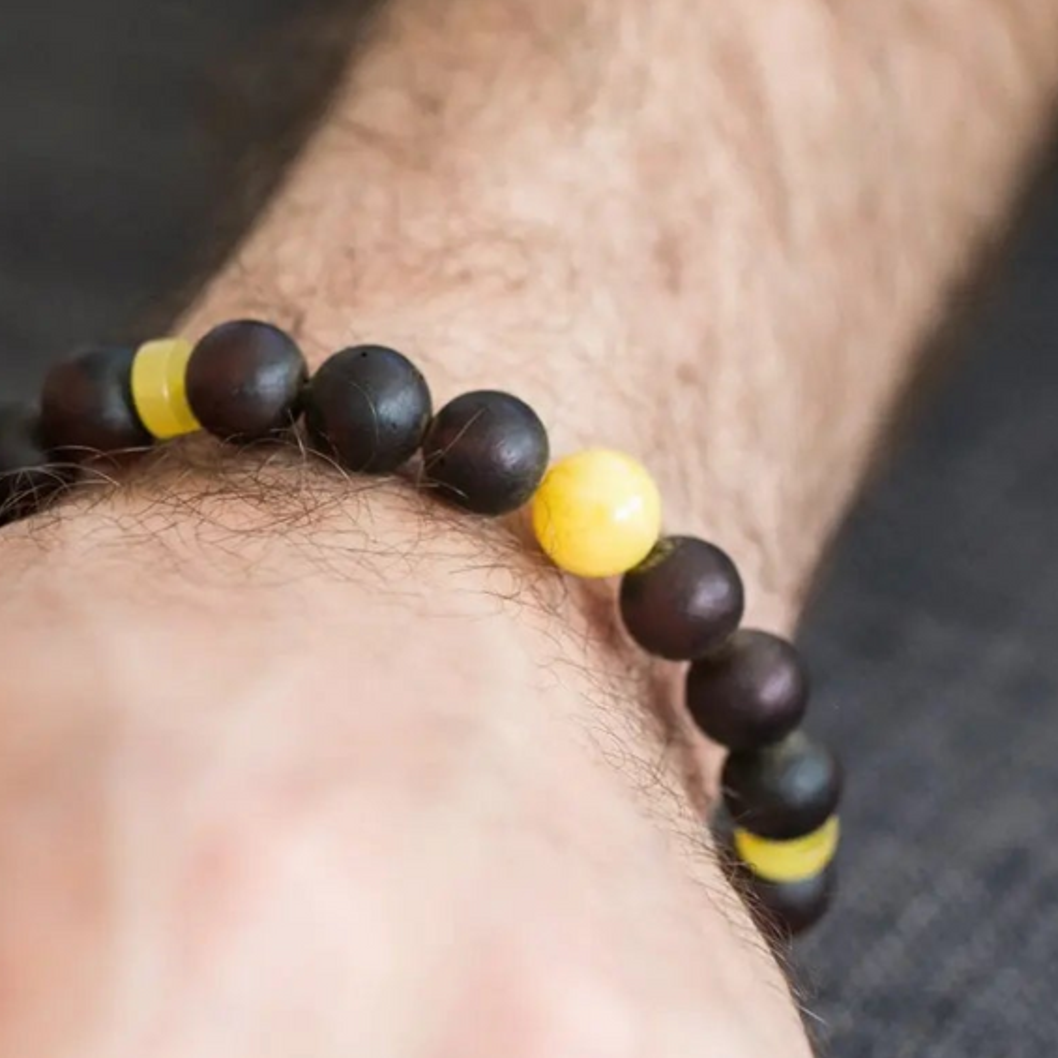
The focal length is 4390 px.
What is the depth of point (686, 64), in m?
0.429
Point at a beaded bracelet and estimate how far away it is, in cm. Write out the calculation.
Position in the image: (472, 478)
Edges: (75, 352), (843, 774)
Size in the image = sqrt((843 - 75)^2 + (774 - 352)^2) = 876 px
Real size ≈ 7.1 cm
Depth = focal length * real size / size in the image = 4390 * 7.1 / 876 = 35.6 cm
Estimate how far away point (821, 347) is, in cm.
42.8
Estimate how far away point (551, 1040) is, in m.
0.290
